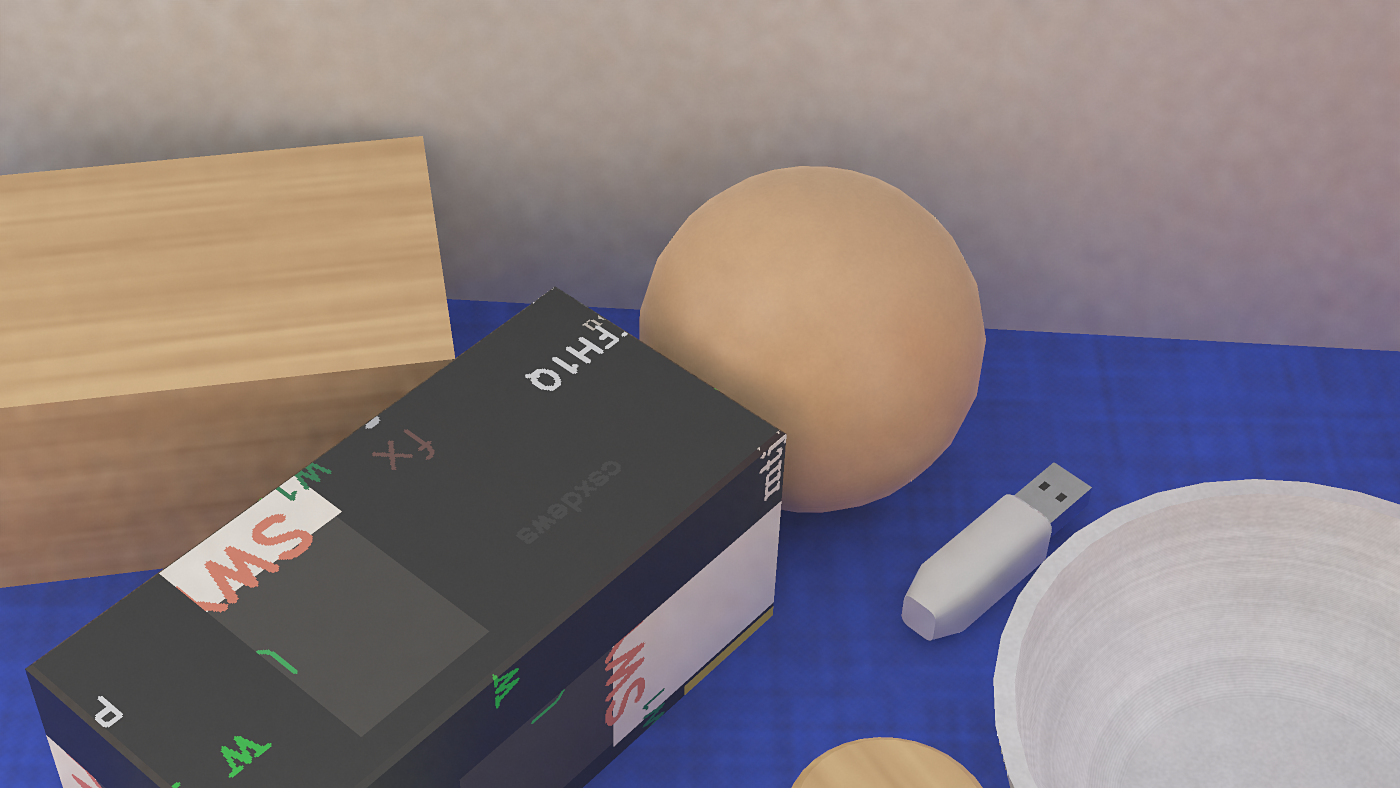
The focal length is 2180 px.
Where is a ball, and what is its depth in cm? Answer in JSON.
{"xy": [825, 325], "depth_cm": 33.1}
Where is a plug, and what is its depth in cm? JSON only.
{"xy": [992, 554], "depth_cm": 35.0}
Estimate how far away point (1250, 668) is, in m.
0.341
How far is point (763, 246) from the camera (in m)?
0.336
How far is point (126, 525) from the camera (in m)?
0.350
